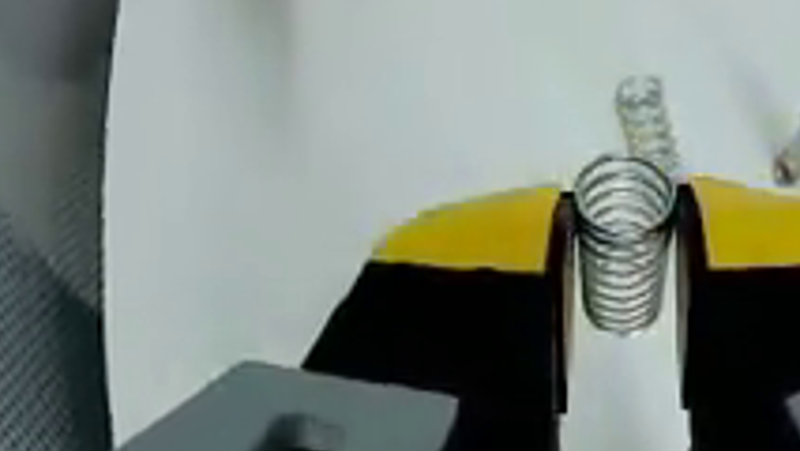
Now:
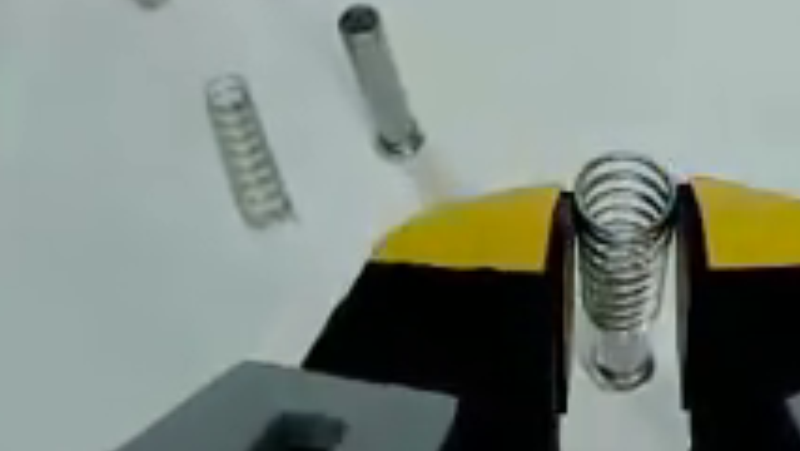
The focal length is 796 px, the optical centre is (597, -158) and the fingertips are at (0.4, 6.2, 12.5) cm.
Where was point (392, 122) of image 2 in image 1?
out of view
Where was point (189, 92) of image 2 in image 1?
[589, 78]
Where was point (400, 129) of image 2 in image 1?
out of view
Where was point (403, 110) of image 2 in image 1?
out of view
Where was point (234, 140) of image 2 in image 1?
[634, 138]
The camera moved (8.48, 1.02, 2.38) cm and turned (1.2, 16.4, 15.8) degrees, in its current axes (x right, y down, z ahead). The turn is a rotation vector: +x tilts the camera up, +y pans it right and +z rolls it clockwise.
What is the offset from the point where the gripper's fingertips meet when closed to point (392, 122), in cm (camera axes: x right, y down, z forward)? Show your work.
In image 1: out of view, so can't triangulate
Depth by eye ≈ 21.6 cm
Right of the camera ≈ -5.9 cm
Down from the camera ≈ 8.1 cm
Offset = (right, down, depth) - fingertips = (-5.9, 8.1, 21.6) - (0.4, 6.2, 12.5) = (-6.3, 1.9, 9.1) cm
If I closed now, would that point be between the fingertips? no
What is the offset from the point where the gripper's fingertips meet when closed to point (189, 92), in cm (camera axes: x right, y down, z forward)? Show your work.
In image 1: (589, 78)
Lens distortion: too large to triangulate
Depth by eye ≈ 23.9 cm
Right of the camera ≈ -14.0 cm
Down from the camera ≈ 8.6 cm
Offset = (right, down, depth) - fingertips = (-14.0, 8.6, 23.9) - (0.4, 6.2, 12.5) = (-14.4, 2.4, 11.4) cm
If I closed now, would that point be between the fingertips? no
